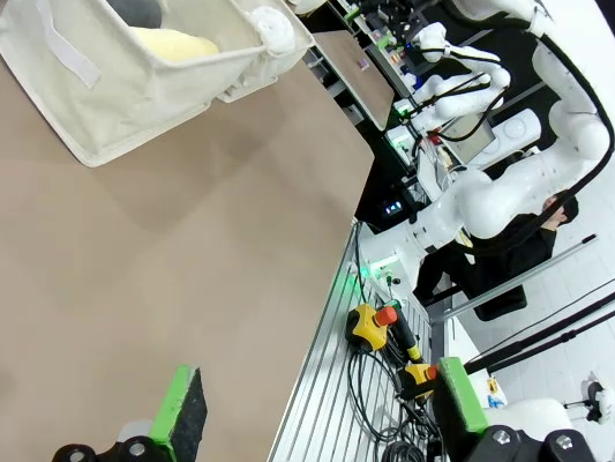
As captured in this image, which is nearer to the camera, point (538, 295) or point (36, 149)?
point (36, 149)

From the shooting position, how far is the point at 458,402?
108 mm

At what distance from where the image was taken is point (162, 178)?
17.76 inches

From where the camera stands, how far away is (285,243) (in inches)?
23.03

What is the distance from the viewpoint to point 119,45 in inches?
12.01

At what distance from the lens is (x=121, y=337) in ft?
1.032

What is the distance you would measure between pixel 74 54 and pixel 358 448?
0.750 meters

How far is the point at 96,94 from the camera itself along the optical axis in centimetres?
33.2

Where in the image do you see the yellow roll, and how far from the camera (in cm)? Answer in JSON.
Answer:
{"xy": [175, 45], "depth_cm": 45.6}

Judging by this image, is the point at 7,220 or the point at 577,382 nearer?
the point at 7,220

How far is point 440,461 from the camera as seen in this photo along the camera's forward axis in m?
0.862

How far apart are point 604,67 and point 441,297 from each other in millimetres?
2864

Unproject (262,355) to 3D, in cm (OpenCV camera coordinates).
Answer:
(-4.9, 13.3, 43.5)

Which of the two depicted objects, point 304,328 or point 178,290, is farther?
point 304,328

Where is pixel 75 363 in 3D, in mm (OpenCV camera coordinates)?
(-175, 97, 271)

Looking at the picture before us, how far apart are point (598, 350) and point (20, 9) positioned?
2840mm

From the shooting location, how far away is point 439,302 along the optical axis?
9.745 feet

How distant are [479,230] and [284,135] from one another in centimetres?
51.3
